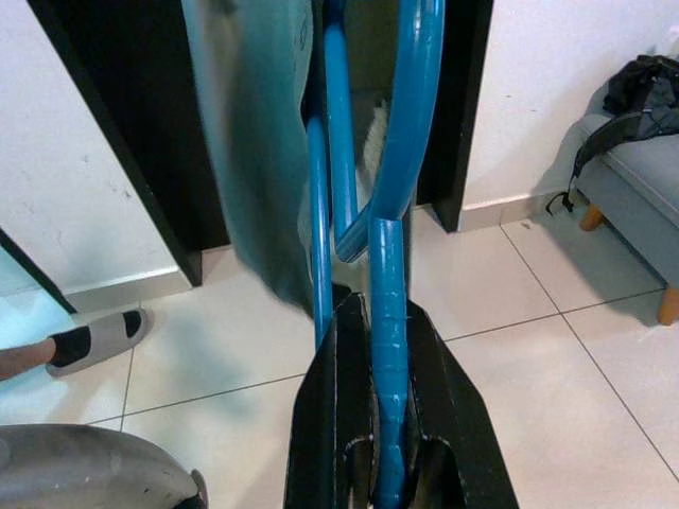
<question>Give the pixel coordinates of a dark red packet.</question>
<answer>I'd need a view that shows the dark red packet, and this one doesn't.</answer>
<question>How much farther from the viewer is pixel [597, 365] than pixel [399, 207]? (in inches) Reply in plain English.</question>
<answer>34.8 in, approximately.</answer>
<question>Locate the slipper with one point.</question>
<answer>[90, 337]</answer>
